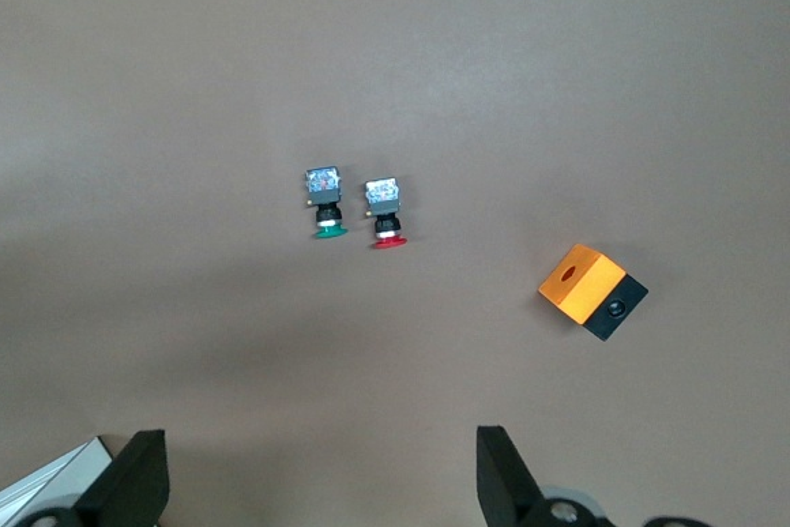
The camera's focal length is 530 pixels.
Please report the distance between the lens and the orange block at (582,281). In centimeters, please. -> The camera is 54.2 cm from the orange block at (582,281).
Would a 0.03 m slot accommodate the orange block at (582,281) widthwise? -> no
